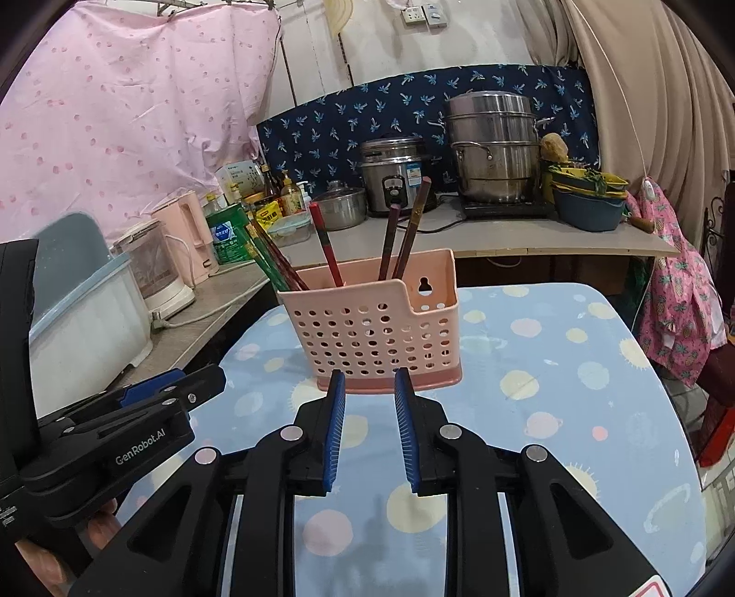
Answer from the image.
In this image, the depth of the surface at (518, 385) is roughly 292 millimetres.
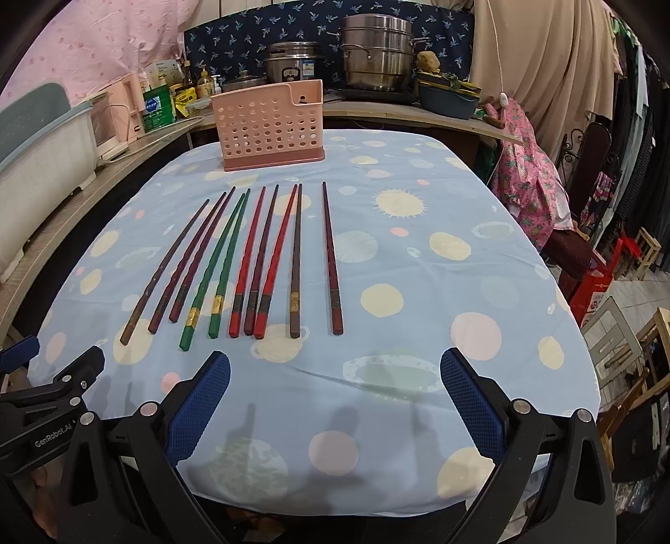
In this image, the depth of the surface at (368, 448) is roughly 136 millimetres.
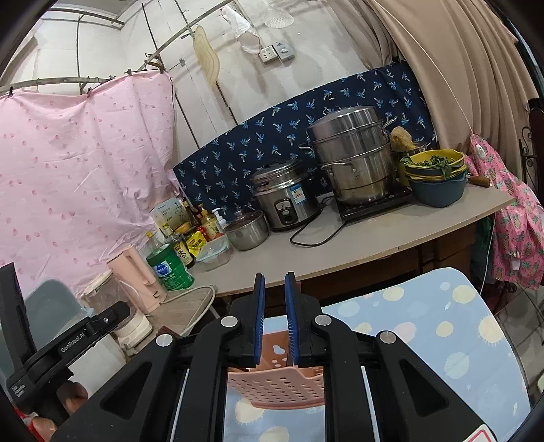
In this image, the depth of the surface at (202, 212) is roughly 1052 millimetres.
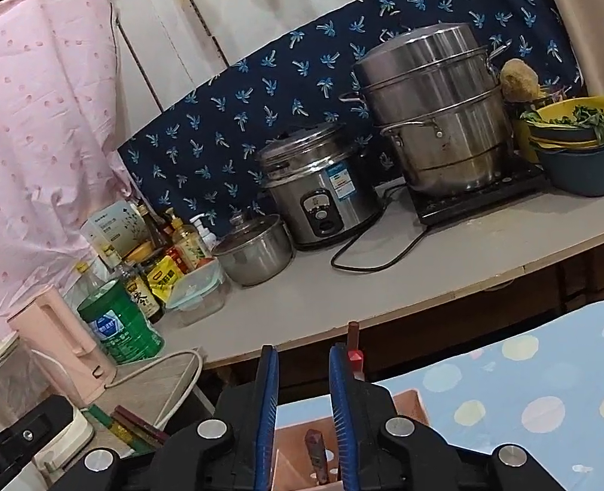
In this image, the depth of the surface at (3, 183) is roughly 711 millimetres.
